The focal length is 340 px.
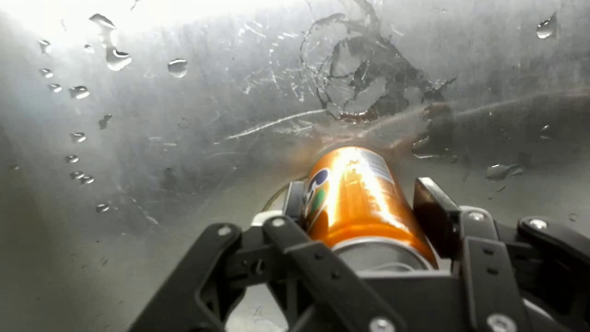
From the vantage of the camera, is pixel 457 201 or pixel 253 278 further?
pixel 457 201

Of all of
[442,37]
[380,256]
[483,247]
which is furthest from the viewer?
[442,37]

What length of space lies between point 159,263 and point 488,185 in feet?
0.72

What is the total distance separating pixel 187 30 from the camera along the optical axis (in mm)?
187

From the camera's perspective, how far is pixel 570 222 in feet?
0.66

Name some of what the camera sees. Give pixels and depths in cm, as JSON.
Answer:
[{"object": "orange can", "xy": [355, 198], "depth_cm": 14.6}]

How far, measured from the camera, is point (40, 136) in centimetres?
20.7

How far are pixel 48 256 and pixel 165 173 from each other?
0.326 feet

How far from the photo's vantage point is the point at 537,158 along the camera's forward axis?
0.631 ft

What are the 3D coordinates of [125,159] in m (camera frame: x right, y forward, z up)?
(-0.107, 0.211, 0.004)

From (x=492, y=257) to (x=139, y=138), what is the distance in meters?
0.19

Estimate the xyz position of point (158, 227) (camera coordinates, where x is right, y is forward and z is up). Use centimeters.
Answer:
(-9.2, 22.4, -4.0)

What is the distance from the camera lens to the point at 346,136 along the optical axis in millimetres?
199

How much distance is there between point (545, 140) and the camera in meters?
0.19

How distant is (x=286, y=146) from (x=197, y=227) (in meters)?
0.08

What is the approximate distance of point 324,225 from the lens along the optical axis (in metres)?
0.14

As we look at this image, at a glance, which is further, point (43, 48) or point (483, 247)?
point (43, 48)

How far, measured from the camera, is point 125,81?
0.20 metres
